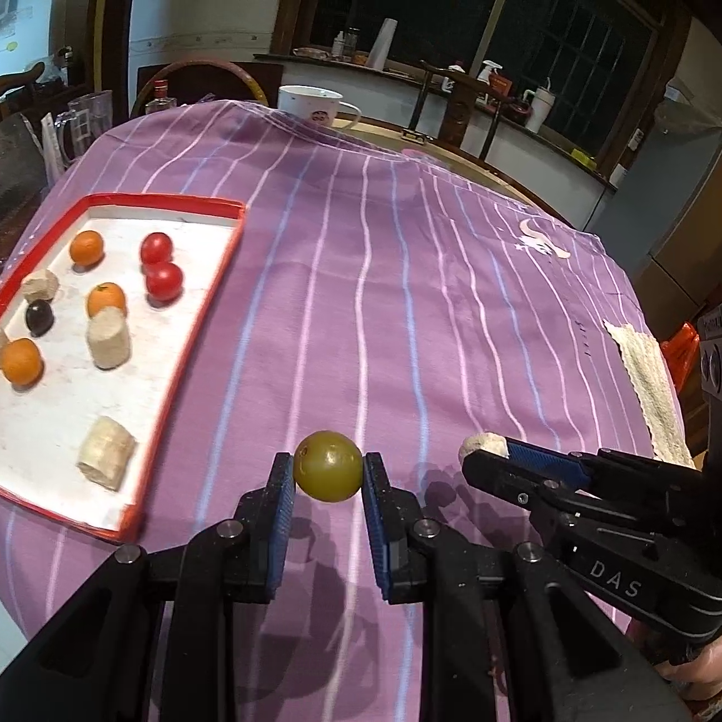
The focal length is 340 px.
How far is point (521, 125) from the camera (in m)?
1.111
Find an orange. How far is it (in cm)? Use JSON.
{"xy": [106, 294], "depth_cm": 20.4}
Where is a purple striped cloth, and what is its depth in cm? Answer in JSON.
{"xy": [402, 306], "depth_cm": 29.2}
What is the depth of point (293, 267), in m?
0.286
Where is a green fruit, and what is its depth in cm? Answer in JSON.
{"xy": [328, 467], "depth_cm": 10.9}
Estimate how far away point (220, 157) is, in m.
0.359
